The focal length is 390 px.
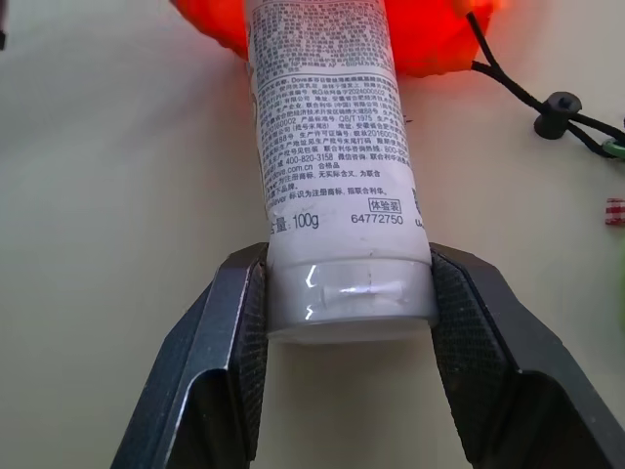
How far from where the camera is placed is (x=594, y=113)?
0.405 ft

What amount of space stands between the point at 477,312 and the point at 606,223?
80mm

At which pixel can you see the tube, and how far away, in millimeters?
[327, 147], 87 millimeters

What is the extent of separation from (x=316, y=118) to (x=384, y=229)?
0.03 meters

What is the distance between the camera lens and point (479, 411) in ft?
0.21

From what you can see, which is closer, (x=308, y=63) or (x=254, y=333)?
(x=254, y=333)

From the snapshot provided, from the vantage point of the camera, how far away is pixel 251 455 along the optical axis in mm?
73

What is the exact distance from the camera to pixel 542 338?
0.195 feet

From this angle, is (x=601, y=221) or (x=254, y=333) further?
(x=601, y=221)

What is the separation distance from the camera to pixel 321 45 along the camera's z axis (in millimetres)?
99

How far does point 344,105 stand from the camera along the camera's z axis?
0.305 feet

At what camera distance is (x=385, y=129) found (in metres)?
0.09

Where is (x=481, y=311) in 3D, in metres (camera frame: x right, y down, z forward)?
(0.029, 0.013, 0.065)

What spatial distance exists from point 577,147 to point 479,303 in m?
0.09

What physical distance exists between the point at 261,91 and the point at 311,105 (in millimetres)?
16

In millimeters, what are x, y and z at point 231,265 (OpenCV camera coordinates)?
(-16, 6, 78)

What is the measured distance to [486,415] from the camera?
0.202ft
